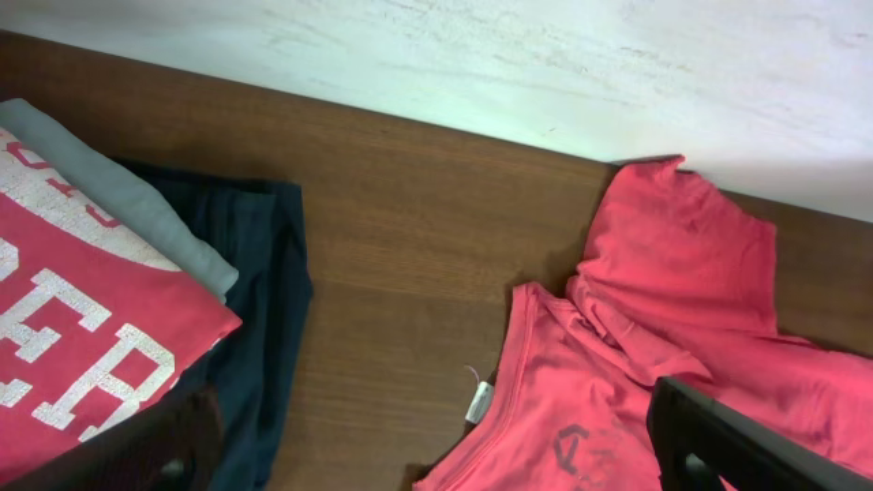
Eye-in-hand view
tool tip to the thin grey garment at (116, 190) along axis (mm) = 163
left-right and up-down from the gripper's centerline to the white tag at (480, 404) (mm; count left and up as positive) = [-33, -193]
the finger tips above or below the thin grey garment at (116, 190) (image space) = below
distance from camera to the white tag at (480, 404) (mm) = 349
